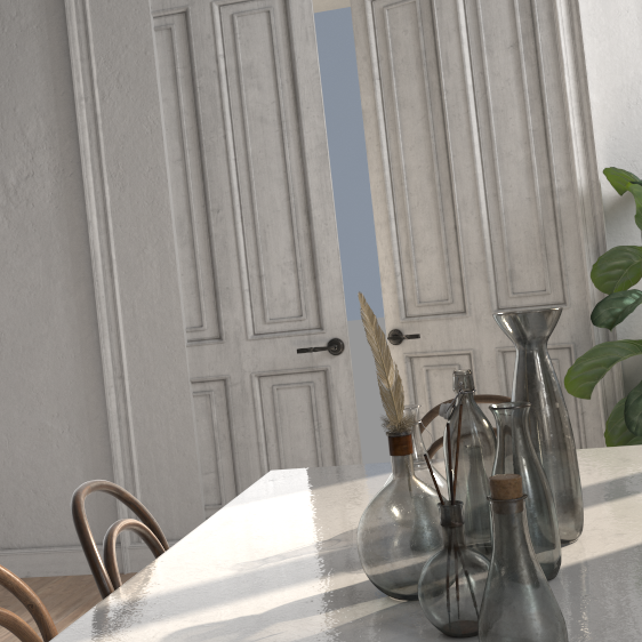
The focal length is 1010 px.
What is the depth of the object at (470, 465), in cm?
162.2
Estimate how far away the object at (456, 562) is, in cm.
129.3
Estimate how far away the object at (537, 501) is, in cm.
149.4
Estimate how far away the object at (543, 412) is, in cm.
169.3
